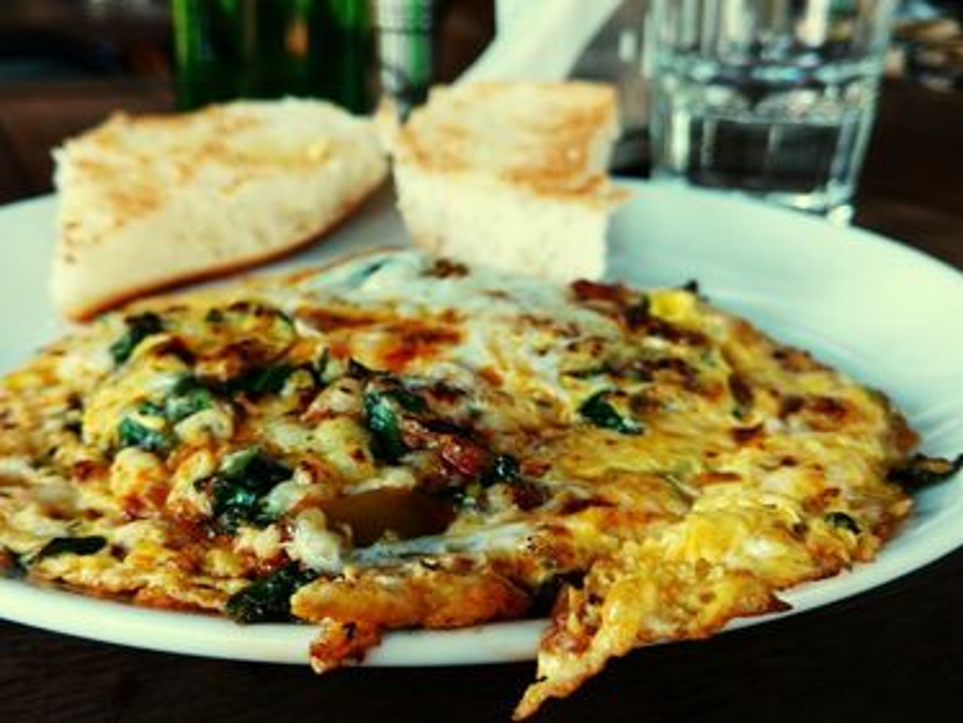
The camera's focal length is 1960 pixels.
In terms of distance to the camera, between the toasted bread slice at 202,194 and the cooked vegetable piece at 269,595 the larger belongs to the toasted bread slice.
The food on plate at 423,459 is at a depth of 36.9 cm.
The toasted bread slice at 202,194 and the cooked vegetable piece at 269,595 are 21.6 cm apart.
